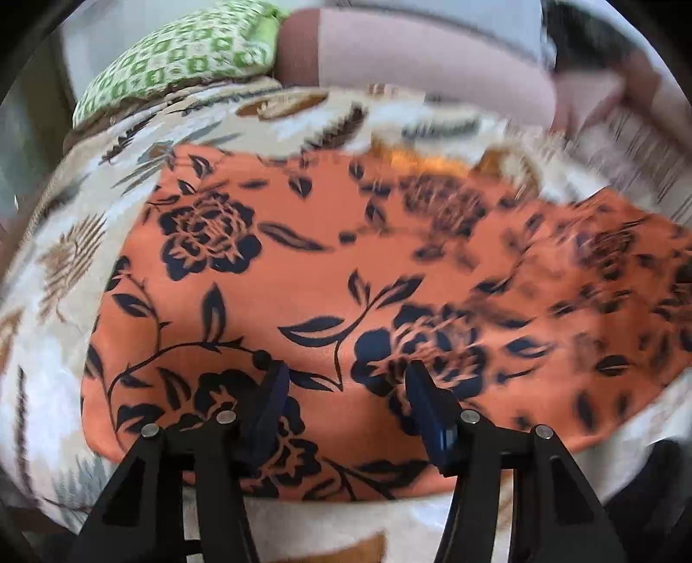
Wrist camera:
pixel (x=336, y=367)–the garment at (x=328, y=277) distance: 52 mm
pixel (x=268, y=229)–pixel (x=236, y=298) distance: 54 mm
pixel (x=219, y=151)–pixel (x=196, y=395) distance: 196 mm
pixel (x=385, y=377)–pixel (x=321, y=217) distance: 114 mm
